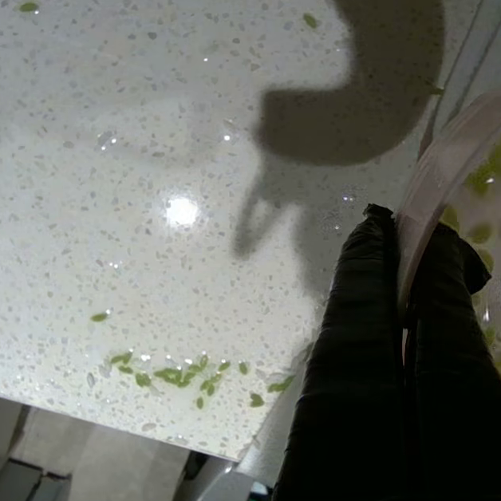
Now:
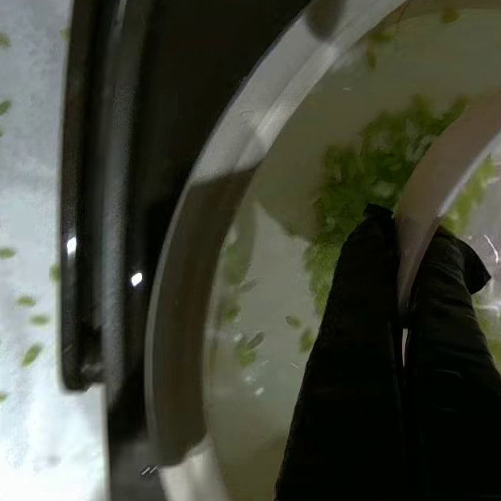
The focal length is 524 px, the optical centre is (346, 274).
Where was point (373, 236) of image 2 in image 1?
on the gripper
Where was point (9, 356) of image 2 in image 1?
hidden
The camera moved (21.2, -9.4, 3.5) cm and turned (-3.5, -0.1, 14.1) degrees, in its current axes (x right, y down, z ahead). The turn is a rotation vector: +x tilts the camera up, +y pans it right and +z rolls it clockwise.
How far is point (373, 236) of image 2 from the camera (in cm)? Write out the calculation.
In image 1: it moves with the camera, so can't triangulate
Depth by eye ≈ 12.3 cm
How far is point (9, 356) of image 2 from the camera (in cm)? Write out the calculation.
In image 1: hidden, so can't triangulate
Depth by eye ≈ 27.6 cm
